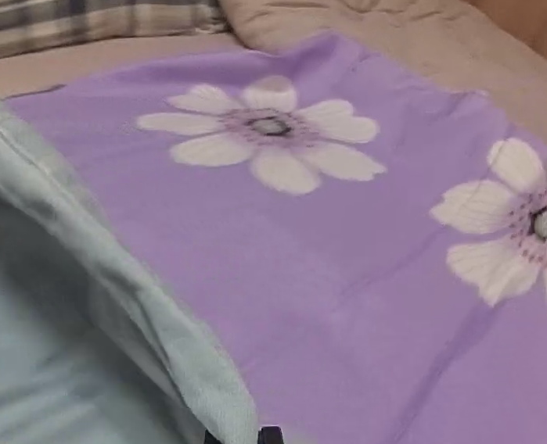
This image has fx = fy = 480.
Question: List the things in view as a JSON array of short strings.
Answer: ["purple cloth with white flowers", "pale blue-green fabric", "beige bedding", "plaid fabric"]

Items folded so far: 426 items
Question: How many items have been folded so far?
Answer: So far, 426 items have been folded.

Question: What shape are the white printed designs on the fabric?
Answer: Flower shapes with rounded petals

Question: the depth at the point at (x=120, y=30)?
Answer: Around 0.702 m

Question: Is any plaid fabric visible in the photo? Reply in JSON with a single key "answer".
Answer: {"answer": "yes"}

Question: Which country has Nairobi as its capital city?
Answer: Kenya

